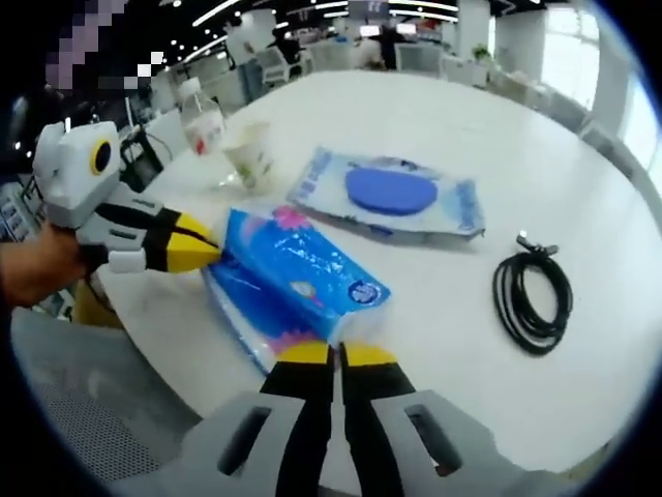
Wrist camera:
The distance of the table at pixel 434,114 from the blue tissue pack at pixel 295,274 is about forty-nine centimetres.
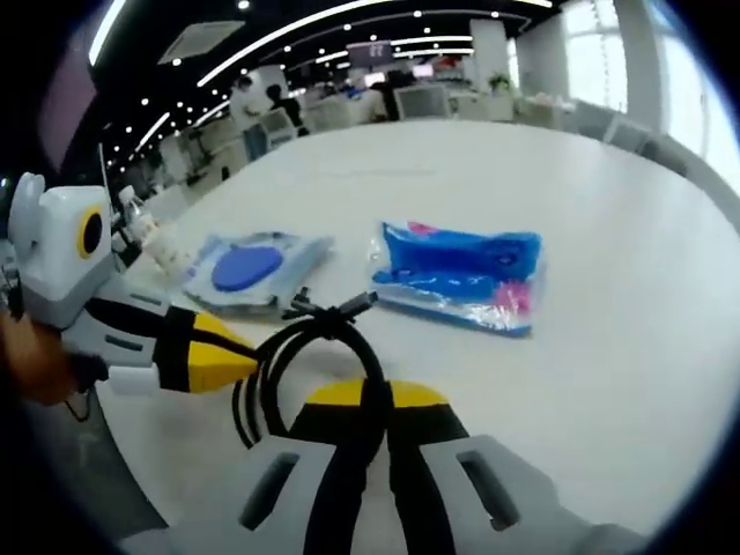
The distance of pixel 508,135 from pixel 187,163 is about five hundred seventy-seven centimetres.
